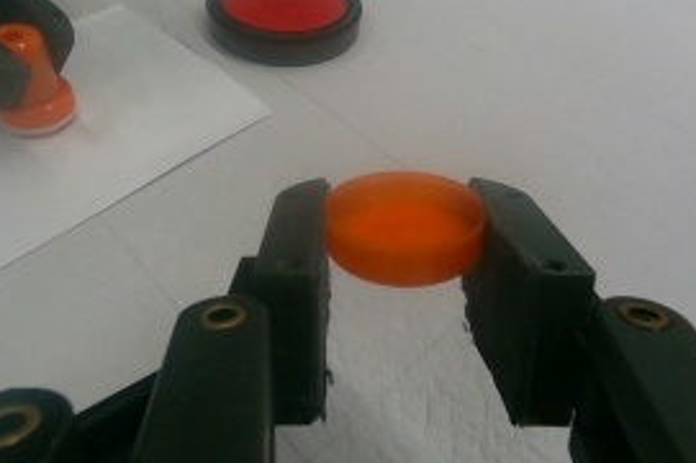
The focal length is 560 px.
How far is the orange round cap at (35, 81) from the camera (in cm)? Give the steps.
Physical span ≈ 3.6 cm
Edges: (31, 27), (40, 134)
Span in pixels = √((40 − 31)² + (134 − 27)²) = 107 px
Distance = focal length × physical span ÷ span in pixels = 560 × 3.6 ÷ 107 = 18.8 cm
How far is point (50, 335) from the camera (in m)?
0.146
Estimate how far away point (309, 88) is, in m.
0.227
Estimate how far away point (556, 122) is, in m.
0.226
